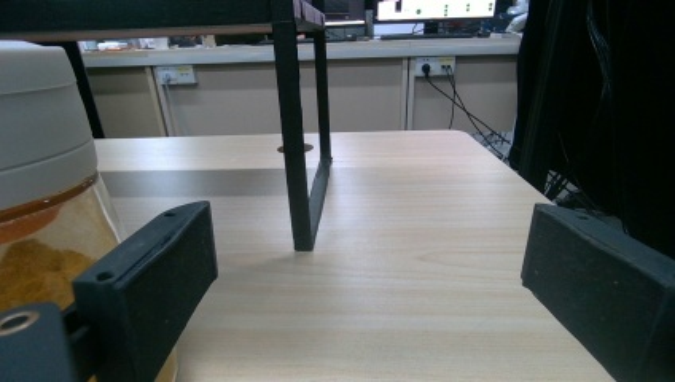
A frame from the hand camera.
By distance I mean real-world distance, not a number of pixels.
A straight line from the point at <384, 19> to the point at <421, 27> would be 0.19m long.
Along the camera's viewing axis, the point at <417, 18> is 1.62m out.
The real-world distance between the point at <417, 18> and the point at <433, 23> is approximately 0.09m.
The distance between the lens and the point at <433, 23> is 1.64m.
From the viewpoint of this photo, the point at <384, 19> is 1.63m away.
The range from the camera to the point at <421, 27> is 1.67m.
